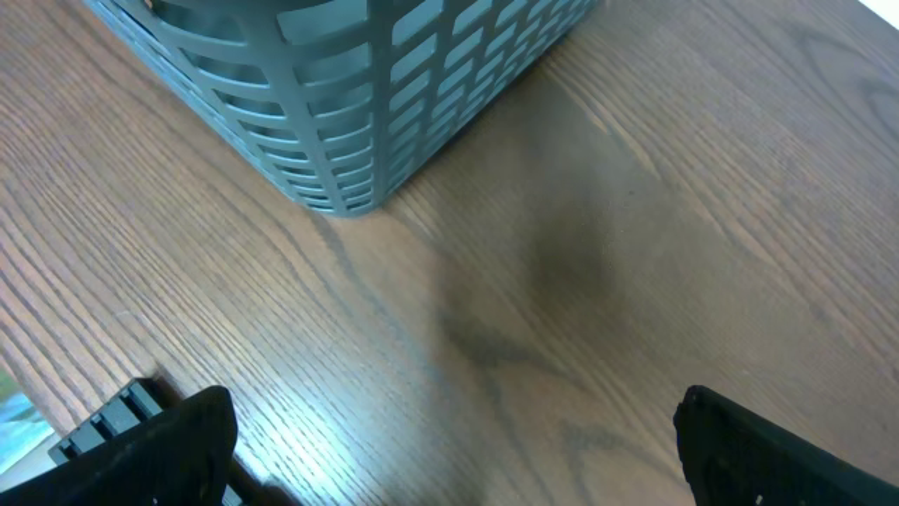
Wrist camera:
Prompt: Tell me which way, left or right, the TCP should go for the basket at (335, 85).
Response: Left

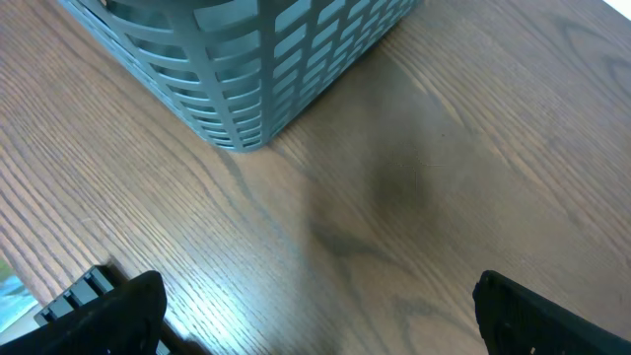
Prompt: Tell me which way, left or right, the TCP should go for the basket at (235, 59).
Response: Left

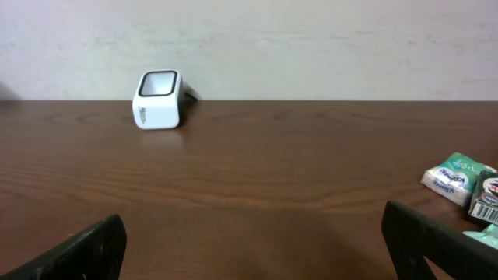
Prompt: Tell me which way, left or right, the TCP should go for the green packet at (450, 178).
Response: Right

